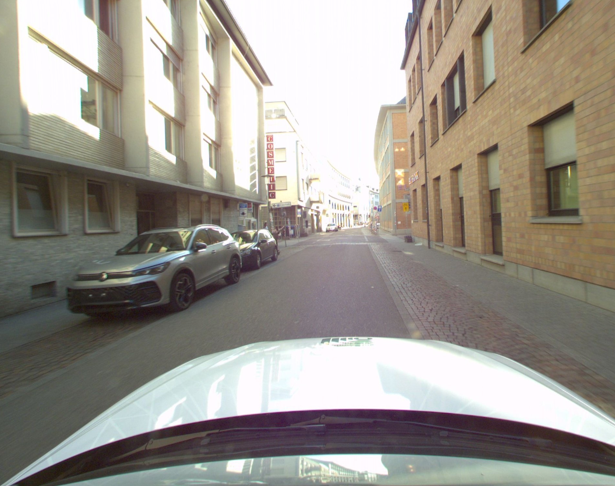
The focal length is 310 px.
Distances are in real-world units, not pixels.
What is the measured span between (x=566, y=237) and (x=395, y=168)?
28941 millimetres

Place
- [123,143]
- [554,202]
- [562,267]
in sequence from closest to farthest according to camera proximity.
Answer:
[562,267]
[554,202]
[123,143]

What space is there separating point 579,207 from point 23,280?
1079 cm

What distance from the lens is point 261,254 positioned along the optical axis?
40.6ft

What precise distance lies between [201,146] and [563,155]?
1262 centimetres

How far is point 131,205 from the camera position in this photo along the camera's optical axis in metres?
10.7

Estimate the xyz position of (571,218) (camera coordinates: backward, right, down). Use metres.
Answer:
(-5.12, 4.73, -0.42)

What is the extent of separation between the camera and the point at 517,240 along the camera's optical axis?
23.4 ft

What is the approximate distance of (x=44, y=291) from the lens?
26.1 ft

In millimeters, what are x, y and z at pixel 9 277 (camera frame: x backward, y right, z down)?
(-7037, -5819, 631)

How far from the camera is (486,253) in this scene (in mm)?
9443

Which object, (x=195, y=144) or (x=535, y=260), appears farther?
(x=195, y=144)

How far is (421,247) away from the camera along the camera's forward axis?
16.7m

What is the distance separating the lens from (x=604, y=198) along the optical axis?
4362 mm

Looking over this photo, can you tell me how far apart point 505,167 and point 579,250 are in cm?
320

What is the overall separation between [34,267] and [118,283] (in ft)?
10.5

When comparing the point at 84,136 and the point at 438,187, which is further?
the point at 438,187

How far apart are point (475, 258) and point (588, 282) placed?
5176 millimetres

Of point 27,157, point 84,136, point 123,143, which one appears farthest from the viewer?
point 123,143

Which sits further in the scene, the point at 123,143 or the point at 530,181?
the point at 123,143

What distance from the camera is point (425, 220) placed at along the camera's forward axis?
679 inches

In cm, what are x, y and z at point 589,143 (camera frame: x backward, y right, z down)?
(-454, 462, -160)

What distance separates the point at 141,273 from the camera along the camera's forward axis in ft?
19.1
